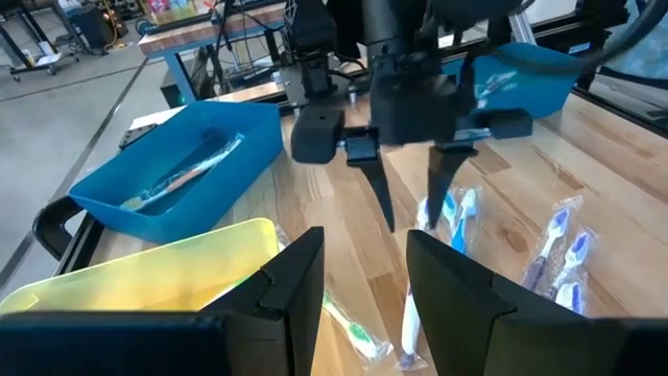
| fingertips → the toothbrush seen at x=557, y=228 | 30.0 cm |
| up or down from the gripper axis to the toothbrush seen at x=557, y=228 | Down |
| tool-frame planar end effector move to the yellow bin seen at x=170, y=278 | Left 18.0 cm, down 14.6 cm |
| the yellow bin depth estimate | 34.3 cm |
